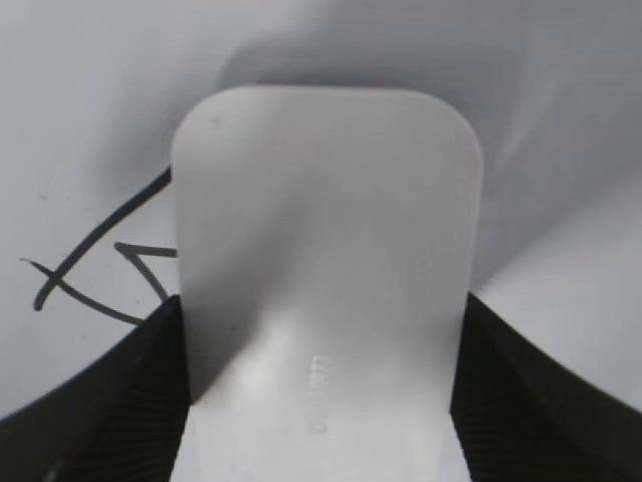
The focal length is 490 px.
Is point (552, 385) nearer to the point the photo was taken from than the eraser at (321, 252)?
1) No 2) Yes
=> 2) Yes
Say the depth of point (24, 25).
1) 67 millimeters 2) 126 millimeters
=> 2) 126 millimeters
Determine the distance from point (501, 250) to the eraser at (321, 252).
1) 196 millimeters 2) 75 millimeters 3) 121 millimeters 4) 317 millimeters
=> 2) 75 millimeters
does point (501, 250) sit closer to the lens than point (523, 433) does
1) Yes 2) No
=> 2) No
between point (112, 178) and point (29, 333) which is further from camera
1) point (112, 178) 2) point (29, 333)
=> 2) point (29, 333)
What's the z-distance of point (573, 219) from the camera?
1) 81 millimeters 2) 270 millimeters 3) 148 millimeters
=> 3) 148 millimeters
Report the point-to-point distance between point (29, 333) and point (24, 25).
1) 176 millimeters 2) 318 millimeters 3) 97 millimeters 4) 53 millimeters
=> 3) 97 millimeters
